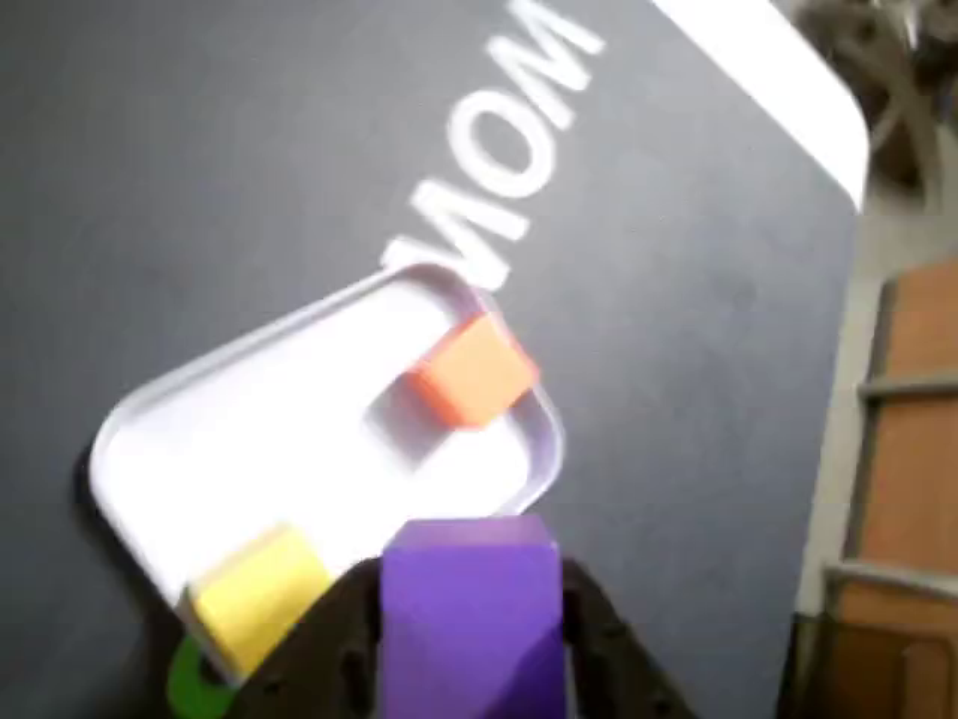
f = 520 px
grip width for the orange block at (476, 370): 3.0 cm
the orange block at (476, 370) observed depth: 14.0 cm
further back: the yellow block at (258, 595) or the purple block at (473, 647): the yellow block
